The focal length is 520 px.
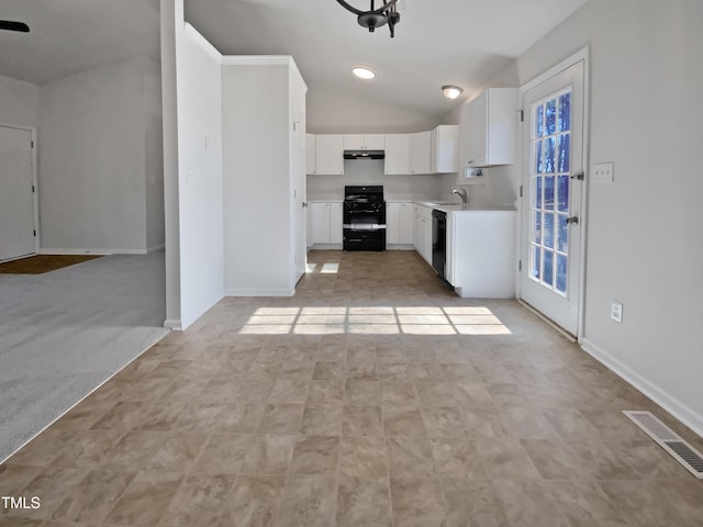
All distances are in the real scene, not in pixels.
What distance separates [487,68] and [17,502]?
5.08 m

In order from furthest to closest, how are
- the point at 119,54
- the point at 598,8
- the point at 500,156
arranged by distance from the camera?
the point at 119,54
the point at 500,156
the point at 598,8

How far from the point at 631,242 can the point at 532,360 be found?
86 centimetres

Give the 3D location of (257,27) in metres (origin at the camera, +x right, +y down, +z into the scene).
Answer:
(-0.92, -2.30, 5.12)

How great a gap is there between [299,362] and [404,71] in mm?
4308

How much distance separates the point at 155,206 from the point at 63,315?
4316mm

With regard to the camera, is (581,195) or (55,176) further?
(55,176)

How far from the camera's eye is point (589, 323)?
324cm

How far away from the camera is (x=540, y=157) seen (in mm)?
4062

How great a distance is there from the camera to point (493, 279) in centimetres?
479

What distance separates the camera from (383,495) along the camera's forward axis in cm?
170

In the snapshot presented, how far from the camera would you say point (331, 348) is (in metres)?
3.31

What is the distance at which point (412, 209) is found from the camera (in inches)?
332

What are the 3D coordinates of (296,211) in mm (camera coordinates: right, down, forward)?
(-563, -529, 5320)

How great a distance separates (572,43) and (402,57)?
2399 millimetres

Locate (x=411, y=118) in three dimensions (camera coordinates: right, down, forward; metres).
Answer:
(1.00, -2.43, 8.74)

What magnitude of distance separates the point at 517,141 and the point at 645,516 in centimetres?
351

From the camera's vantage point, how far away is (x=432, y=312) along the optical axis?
4285mm

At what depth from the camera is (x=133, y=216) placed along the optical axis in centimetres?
779

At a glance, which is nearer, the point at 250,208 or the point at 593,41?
the point at 593,41

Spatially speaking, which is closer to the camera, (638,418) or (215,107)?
(638,418)

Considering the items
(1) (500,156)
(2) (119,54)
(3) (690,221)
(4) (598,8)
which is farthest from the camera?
(2) (119,54)

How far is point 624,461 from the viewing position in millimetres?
1902
